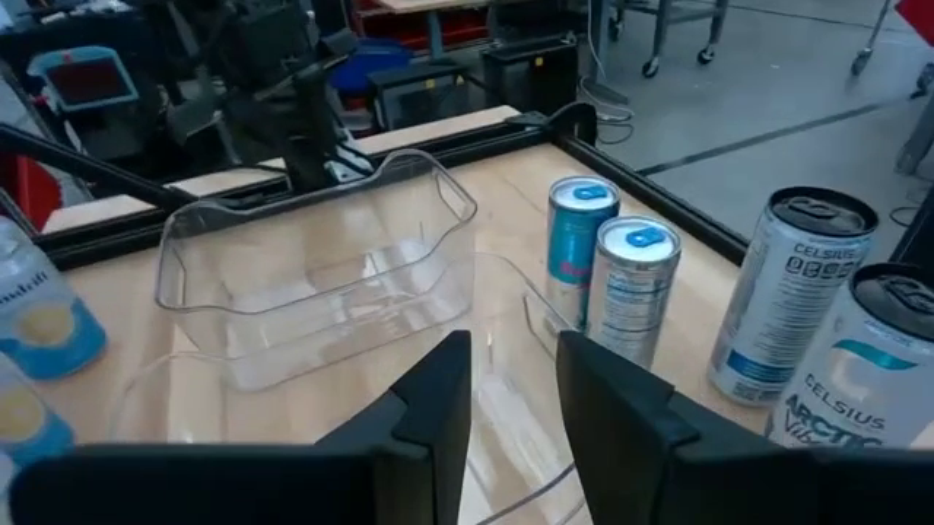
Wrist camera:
Distance from the fingertips to the blue-tabbed soda can near (585, 196): 10.2 inches.
